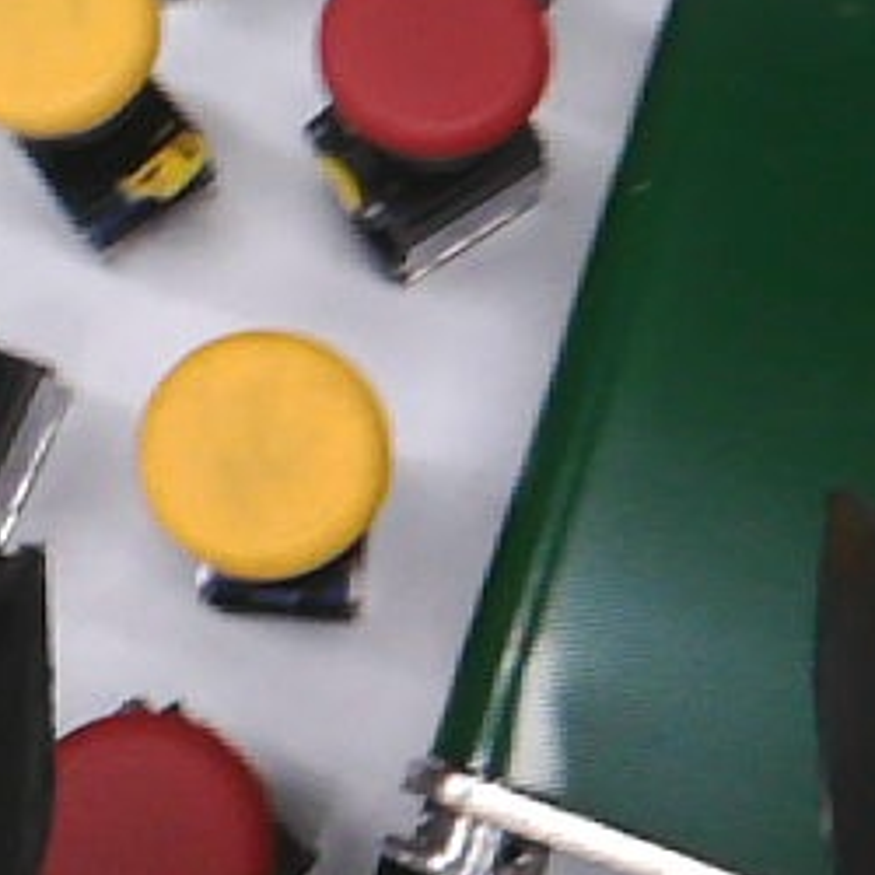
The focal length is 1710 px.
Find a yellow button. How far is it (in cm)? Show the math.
Position in the image: (267, 463)
Edge pixels: (141, 456), (390, 456)
Apparent size = 390 - 141 = 249 px
Real size: about 3.7 cm
Depth = focal length * real size / apparent size = 1710 * 3.7 / 249 = 25.4 cm
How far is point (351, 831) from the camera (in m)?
0.310
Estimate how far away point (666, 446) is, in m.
0.260
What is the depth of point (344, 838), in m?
0.309
